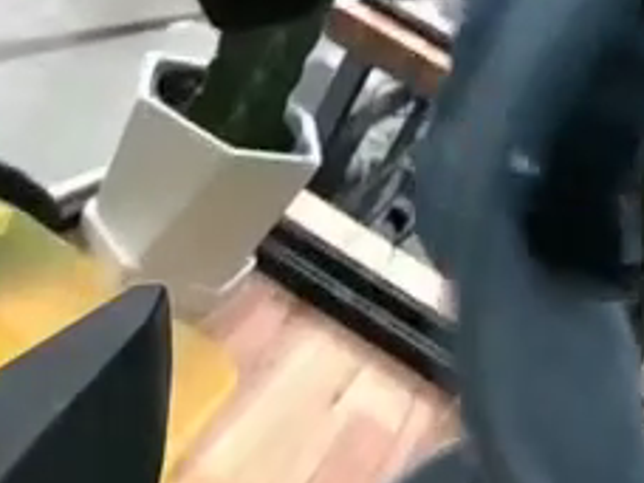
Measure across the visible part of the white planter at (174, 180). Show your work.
Physical span: about 12.3 cm
Edges: (114, 152), (272, 227)
Span in the image = sqrt((272 - 114)^2 + (227 - 152)^2) = 175 px
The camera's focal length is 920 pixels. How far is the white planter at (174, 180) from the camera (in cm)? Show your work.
Depth = focal length * physical span / span in the image = 920 * 12.3 / 175 = 64.7 cm
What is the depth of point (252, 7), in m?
0.30
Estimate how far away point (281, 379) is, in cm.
66.2
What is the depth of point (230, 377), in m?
0.53
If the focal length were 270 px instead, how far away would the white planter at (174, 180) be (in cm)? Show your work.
Depth = focal length * physical span / span in the image = 270 * 12.3 / 175 = 19.0 cm
